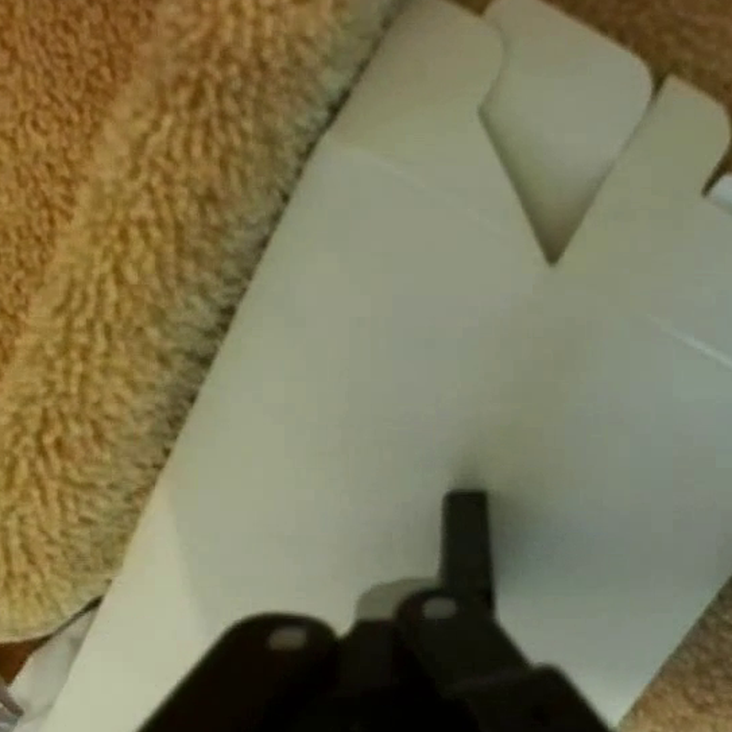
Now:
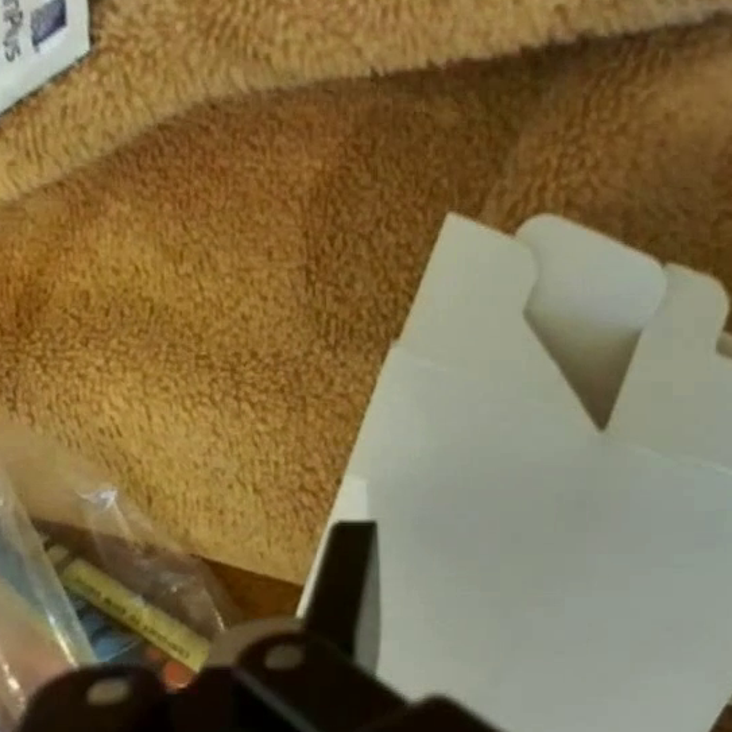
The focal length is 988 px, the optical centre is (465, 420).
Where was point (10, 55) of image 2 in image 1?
out of view
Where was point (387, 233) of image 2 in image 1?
[33, 132]
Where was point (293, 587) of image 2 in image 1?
out of view
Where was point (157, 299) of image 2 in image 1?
out of view
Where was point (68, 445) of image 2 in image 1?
out of view
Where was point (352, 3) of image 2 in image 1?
out of view
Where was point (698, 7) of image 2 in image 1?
out of view
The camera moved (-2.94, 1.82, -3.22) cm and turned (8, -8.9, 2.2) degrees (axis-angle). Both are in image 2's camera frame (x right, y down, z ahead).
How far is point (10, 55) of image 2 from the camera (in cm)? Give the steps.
In image 1: out of view, so can't triangulate
Depth ≈ 19.6 cm
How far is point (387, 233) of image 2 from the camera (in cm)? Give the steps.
In image 1: (33, 132)
Lens distortion: small
Corrected for the turn = (33, 132) rotated by (-8, 8.9, -2.2) degrees = (208, 300)
Shift in x = 208 − 387 = -179 px
Pixels from centre = 208 − 465 = -257 px
Depth = (focal length × move right − pixels from centre × move ahead) / shift = (988 × (-2.94) − (-257) × (-3.22)) / (-179) = (-2904.72 − 827.54) / (-179) = -3732.26 / (-179) = 20.9 cm
